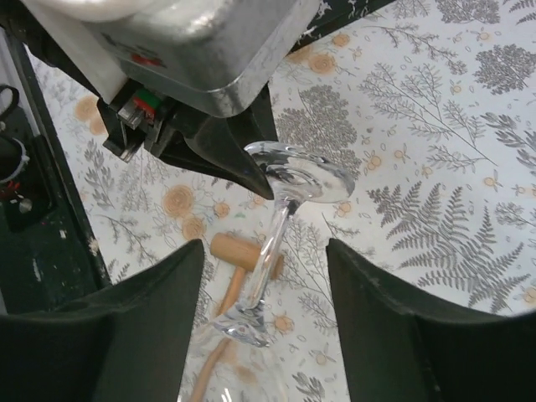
Quick check: is the hand left or right of the stem at <286, 205> in the frame? Return JSON.
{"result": "left"}

To reach the stem at <286, 205>, which way would the fern-print cloth at <415, 96> need to slide across the image, right or left? Return JSON.
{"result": "left"}

The stem at <286, 205> is the target. Does the fern-print cloth at <415, 96> need to go farther from the camera or closer to it to reach it? Answer with one word. Return JSON.
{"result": "closer"}

